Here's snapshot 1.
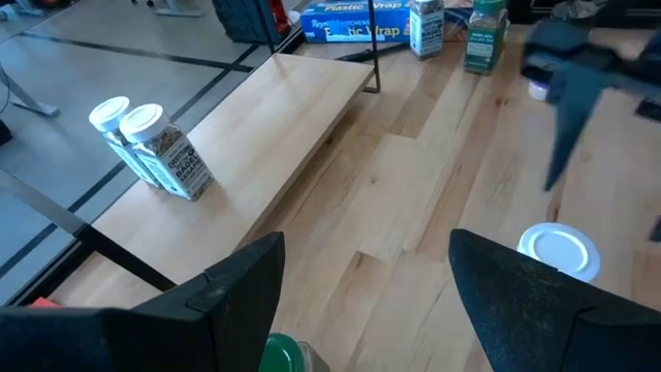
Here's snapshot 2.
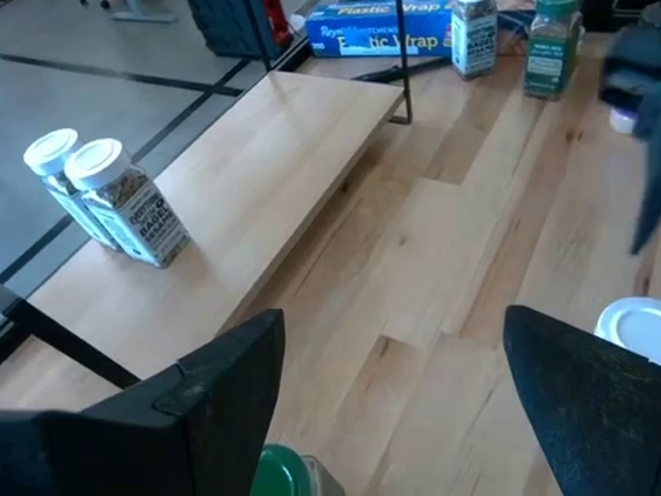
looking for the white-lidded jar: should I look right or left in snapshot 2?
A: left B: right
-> A
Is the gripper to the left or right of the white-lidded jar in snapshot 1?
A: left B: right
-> B
